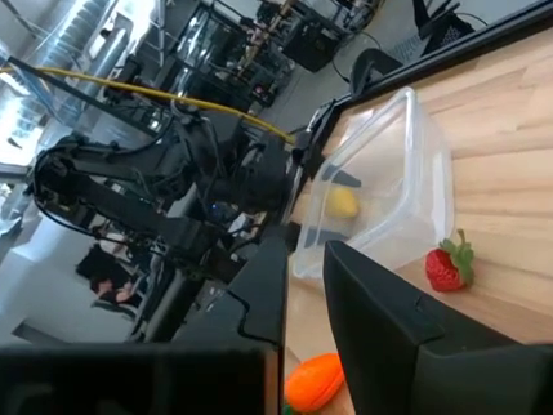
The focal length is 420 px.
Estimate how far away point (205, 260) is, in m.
0.75
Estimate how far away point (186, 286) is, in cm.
107.6
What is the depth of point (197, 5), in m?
4.39
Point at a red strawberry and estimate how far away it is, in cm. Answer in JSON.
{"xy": [449, 272], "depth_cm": 30.3}
